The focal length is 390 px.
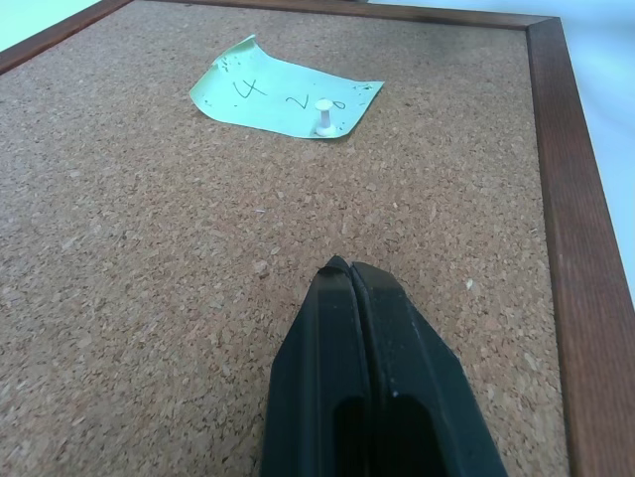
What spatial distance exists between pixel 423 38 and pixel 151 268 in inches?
7.41

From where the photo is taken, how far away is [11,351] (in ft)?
0.312

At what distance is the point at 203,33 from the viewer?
0.737 feet

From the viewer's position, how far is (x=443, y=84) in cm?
17.7

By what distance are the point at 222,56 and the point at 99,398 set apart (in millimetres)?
144

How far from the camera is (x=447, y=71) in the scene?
0.186 m

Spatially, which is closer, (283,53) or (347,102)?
(347,102)

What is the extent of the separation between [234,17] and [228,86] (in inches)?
4.04

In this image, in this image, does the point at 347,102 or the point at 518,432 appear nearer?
the point at 518,432

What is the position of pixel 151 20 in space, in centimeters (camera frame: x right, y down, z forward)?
(-10.5, -13.9, 24.2)

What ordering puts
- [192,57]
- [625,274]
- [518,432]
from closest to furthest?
[518,432] < [625,274] < [192,57]

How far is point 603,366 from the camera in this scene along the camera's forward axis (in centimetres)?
8.8

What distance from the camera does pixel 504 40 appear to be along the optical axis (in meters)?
0.208

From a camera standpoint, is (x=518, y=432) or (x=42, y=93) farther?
(x=42, y=93)

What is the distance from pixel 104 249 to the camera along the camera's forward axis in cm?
11.6

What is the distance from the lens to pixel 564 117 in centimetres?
15.5

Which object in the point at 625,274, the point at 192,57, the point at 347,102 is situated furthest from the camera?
the point at 192,57

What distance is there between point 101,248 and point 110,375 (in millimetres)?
42

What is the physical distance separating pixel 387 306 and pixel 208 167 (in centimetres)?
9.3

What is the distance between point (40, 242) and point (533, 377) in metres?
0.141

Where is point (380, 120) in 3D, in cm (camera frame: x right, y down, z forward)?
(2.6, -4.9, 15.9)

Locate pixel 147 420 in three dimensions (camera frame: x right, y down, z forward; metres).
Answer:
(-0.037, 0.039, 0.084)

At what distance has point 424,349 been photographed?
6.8cm
